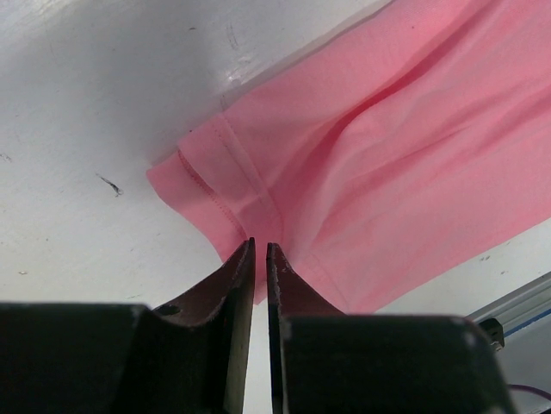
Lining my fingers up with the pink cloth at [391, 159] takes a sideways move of 69 mm to the right.
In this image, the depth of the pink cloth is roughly 183 mm.
